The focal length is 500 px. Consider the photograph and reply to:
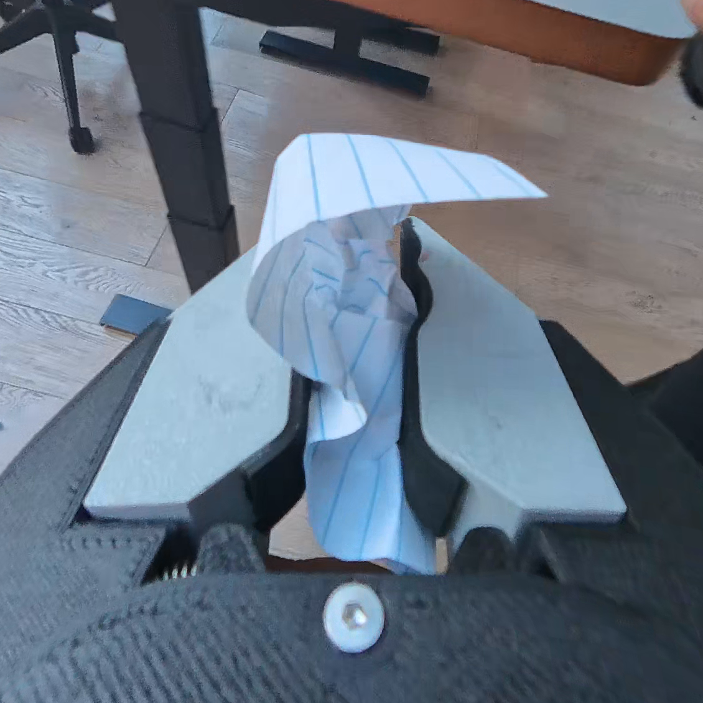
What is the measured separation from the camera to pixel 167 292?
1163 mm

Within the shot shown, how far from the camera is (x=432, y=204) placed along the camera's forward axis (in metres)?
1.370

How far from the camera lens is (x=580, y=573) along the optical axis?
62mm

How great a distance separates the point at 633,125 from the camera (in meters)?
1.587

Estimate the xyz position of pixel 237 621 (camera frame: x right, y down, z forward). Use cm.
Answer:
(-1.1, 2.5, 5.5)

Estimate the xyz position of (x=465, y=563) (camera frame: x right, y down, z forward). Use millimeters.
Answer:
(13, 23, 62)

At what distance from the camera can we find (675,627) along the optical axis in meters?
0.058

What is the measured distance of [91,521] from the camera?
2.66 inches

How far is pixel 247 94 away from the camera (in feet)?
4.656

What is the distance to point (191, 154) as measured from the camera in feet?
1.713

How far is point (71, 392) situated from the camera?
1.062 meters
